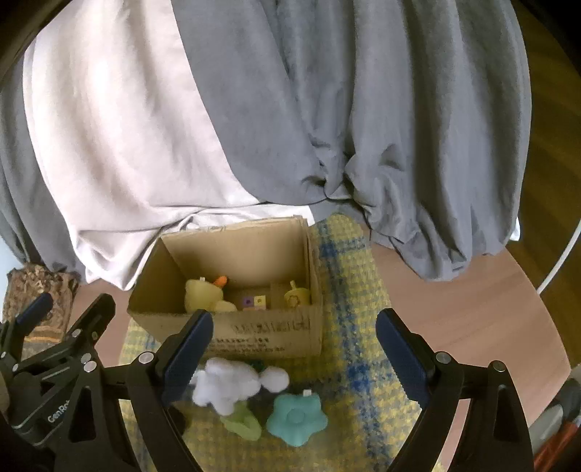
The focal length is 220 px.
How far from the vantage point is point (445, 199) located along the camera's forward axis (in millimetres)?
320

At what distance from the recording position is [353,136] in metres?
0.317

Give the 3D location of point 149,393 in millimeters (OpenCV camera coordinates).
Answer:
(-46, 45, 49)

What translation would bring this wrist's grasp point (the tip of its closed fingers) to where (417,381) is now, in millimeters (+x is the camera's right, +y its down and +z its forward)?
(44, 12, -66)

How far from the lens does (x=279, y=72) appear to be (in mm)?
258

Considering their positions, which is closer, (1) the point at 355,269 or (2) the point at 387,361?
(2) the point at 387,361

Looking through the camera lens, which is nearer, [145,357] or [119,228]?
[145,357]

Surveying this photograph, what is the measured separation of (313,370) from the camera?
29.5 centimetres

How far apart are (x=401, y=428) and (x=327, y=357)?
162 millimetres

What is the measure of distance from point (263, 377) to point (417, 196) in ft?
1.526

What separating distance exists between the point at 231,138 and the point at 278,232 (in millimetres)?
222

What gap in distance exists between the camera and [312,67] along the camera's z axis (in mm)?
290

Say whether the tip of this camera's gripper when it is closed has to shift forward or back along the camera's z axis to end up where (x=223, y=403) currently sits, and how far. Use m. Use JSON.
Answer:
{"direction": "forward", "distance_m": 0.075}

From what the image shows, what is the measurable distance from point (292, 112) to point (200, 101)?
0.637 feet

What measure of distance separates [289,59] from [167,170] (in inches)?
11.53

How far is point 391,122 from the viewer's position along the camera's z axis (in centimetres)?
29.7

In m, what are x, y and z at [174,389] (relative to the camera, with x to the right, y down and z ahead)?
(-0.044, 0.051, 0.062)

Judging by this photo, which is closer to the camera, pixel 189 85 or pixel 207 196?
pixel 189 85

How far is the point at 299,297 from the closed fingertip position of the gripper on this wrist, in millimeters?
212

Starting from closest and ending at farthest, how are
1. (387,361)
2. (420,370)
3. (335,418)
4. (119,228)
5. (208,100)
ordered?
(420,370)
(335,418)
(387,361)
(208,100)
(119,228)

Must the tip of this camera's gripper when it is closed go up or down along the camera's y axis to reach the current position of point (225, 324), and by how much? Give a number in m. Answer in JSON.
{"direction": "down", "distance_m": 0.040}

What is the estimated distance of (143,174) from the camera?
350 mm

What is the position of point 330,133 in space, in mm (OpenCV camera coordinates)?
(68, -218, 379)

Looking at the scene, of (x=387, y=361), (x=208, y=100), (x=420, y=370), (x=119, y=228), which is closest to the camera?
(x=420, y=370)

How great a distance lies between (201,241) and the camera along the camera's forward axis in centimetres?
32.6

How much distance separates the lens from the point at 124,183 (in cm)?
35.0

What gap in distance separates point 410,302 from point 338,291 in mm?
138
